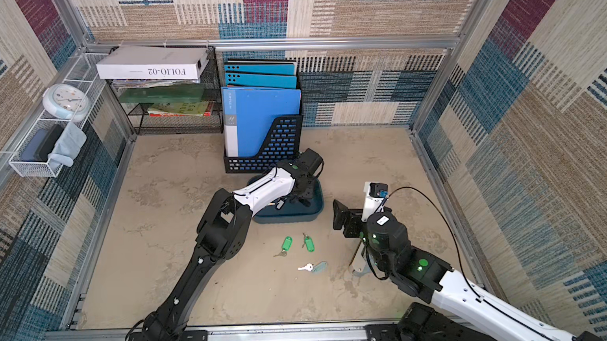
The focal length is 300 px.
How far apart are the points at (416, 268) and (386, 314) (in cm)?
33.5
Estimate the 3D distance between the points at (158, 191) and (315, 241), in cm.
56.8
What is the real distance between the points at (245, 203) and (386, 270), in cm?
32.2
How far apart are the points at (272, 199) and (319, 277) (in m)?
0.324
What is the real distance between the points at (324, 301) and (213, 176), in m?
0.549
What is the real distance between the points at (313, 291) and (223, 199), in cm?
43.2
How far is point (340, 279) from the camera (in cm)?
85.8
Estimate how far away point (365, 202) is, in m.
0.680
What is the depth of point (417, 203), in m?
1.015
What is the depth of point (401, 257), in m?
0.581
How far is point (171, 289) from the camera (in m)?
0.844
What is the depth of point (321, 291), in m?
0.842
